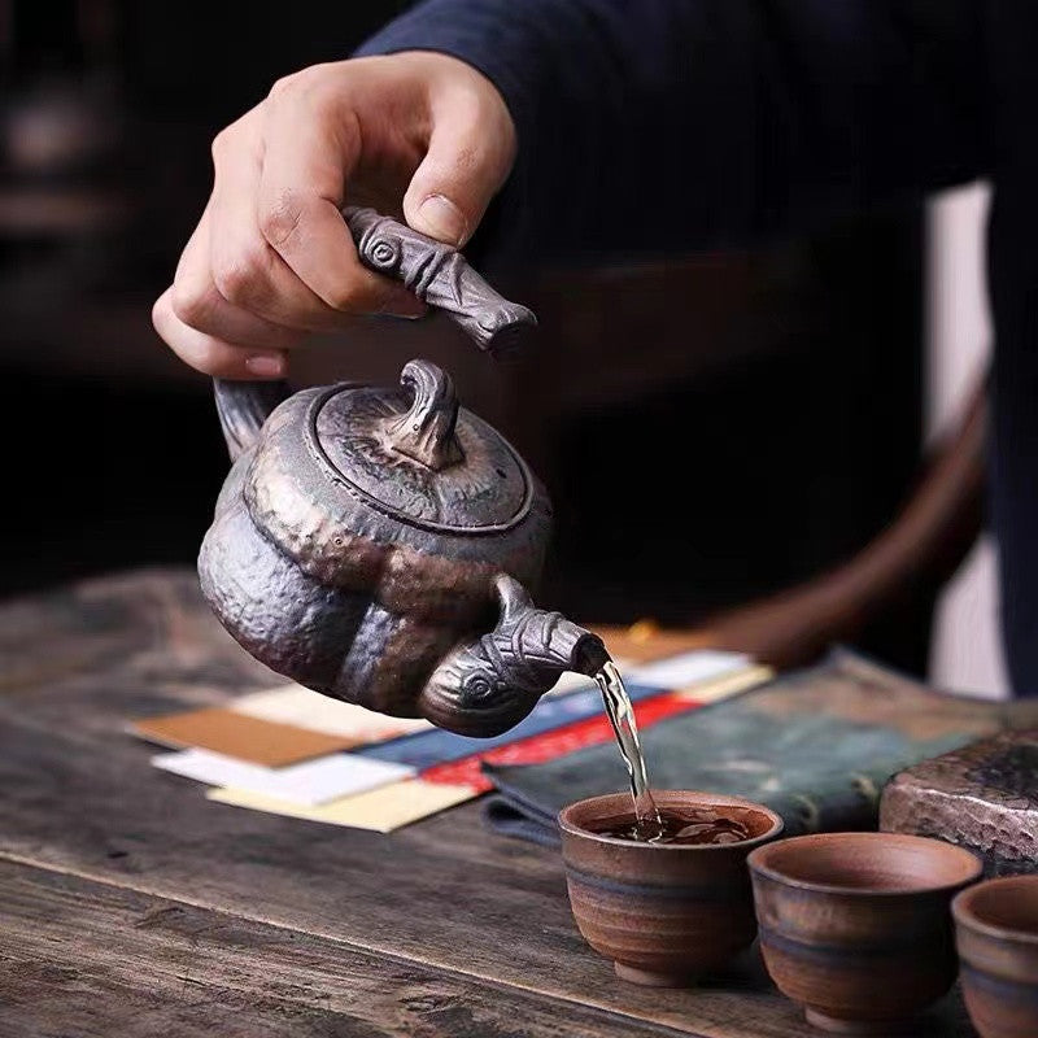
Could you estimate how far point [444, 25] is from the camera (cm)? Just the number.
104.7
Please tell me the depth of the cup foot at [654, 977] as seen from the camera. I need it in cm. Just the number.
76.9
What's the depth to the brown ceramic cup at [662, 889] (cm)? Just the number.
74.3
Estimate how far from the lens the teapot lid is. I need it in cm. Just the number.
80.8
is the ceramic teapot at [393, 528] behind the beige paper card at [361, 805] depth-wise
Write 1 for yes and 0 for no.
0
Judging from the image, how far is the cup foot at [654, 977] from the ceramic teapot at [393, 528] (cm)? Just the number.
15.3
